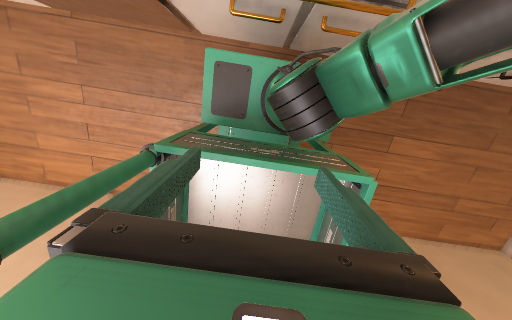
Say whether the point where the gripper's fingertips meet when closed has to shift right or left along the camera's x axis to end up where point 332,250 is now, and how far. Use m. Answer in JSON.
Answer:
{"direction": "right", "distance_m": 0.027}

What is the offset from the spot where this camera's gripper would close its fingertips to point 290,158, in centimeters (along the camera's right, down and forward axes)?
(7.5, -1.2, 22.0)

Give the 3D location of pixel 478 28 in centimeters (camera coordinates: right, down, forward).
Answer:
(19.1, -11.3, 16.2)

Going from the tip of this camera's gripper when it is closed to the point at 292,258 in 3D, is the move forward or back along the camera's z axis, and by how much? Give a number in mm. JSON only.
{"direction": "back", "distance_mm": 141}

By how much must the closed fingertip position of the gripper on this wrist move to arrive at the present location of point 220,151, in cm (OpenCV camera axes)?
(-7.6, -2.6, 17.8)

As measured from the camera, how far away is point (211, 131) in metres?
1.367

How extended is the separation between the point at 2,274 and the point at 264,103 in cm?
142.0

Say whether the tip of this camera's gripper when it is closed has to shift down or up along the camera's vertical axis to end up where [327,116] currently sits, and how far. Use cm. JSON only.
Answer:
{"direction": "up", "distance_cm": 8.0}

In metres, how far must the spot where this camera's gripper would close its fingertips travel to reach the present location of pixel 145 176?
0.113

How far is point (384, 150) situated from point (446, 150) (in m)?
0.443

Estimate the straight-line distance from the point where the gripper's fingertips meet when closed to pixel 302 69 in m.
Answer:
0.191

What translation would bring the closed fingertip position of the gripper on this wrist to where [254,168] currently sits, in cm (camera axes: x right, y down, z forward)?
(-0.8, 1.6, 33.9)

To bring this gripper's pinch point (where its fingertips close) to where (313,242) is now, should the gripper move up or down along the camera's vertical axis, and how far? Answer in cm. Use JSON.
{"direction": "down", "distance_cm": 2.5}

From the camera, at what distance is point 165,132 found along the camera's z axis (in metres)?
1.378

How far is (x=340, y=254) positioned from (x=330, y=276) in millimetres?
13

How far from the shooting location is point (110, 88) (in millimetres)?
1287

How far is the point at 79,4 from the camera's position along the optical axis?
0.897 meters

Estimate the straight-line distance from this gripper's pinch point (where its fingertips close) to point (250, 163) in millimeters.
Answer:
168

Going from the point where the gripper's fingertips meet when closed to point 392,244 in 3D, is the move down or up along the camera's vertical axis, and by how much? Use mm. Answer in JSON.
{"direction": "down", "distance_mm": 36}

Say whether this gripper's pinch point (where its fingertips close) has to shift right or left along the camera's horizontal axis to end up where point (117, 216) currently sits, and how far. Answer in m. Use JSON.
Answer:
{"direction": "left", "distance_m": 0.057}
